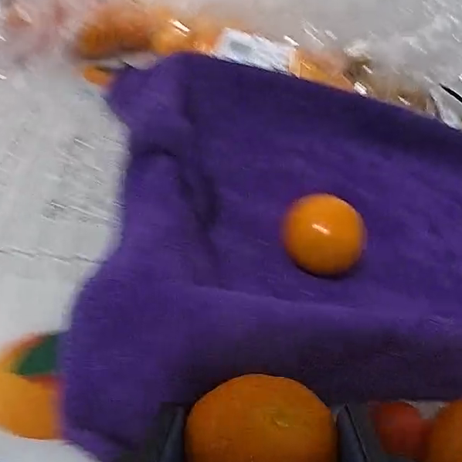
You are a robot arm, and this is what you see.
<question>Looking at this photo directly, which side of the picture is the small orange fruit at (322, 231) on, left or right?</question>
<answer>right</answer>
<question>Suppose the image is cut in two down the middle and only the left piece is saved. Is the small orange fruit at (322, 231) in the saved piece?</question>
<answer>no</answer>
